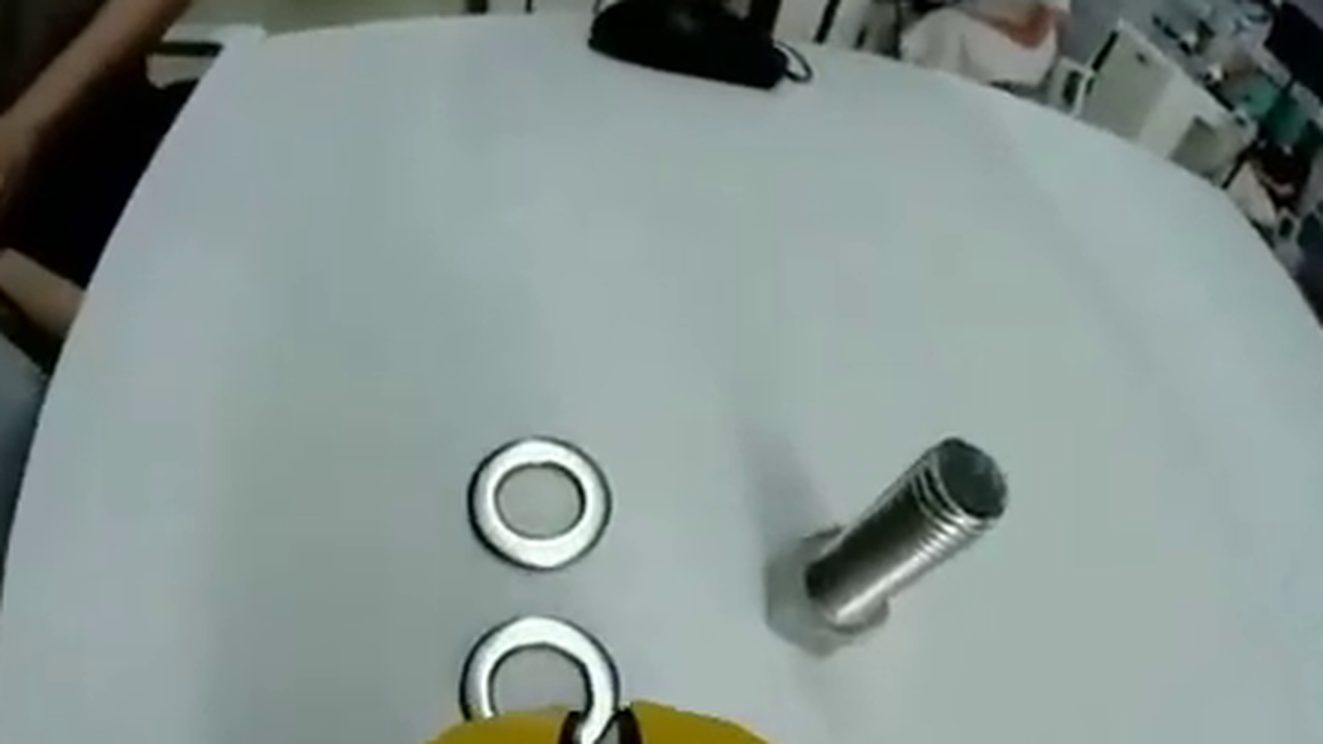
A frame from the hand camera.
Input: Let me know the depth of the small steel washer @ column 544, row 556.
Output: 155 mm
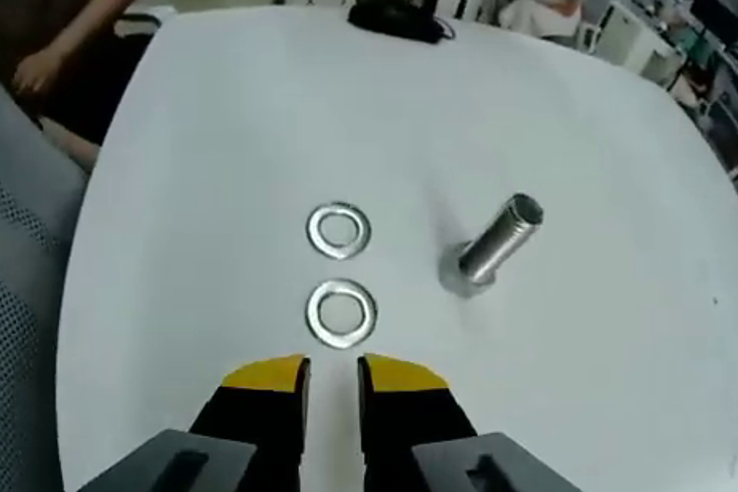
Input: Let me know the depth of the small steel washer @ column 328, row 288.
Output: 172 mm
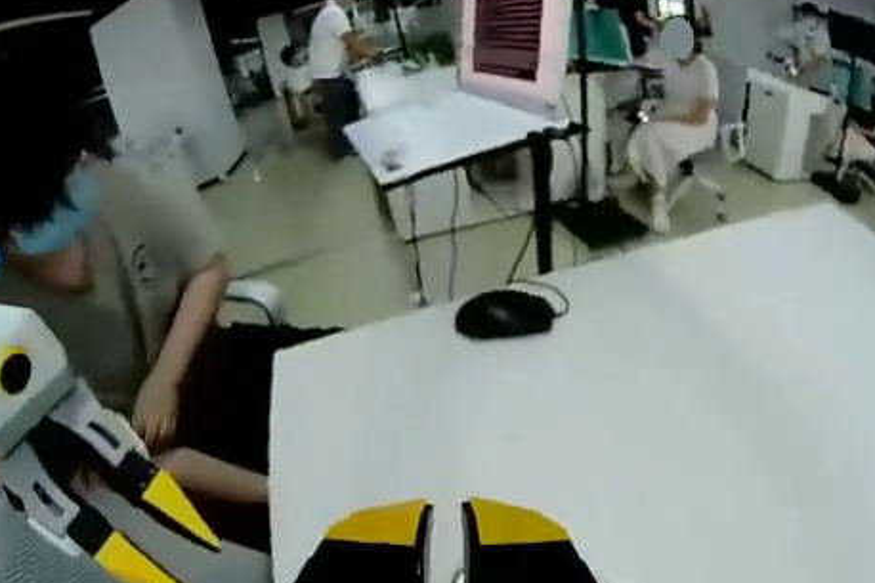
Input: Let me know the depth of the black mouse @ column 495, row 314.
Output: 450 mm
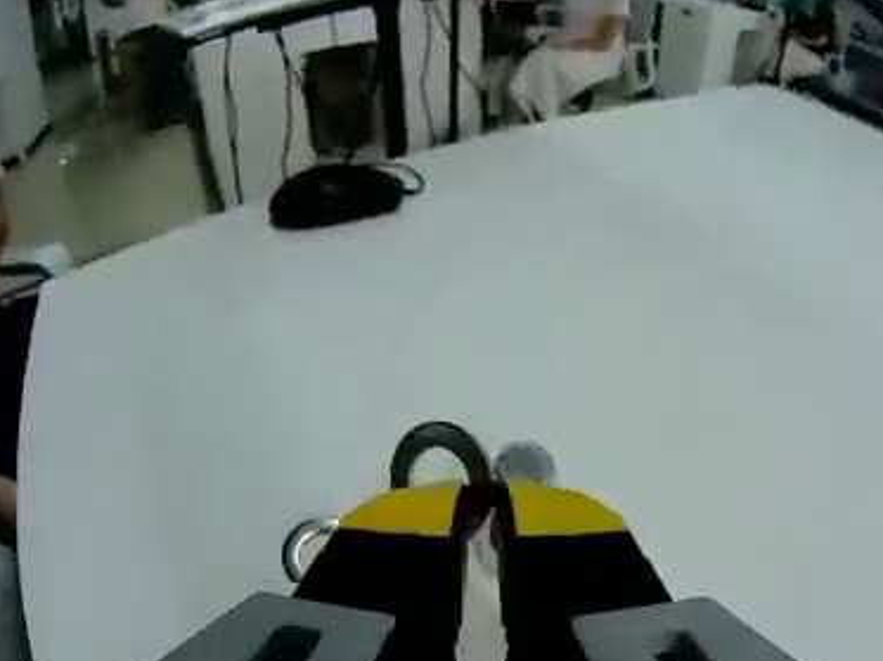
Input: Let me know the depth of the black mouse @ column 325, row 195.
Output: 393 mm
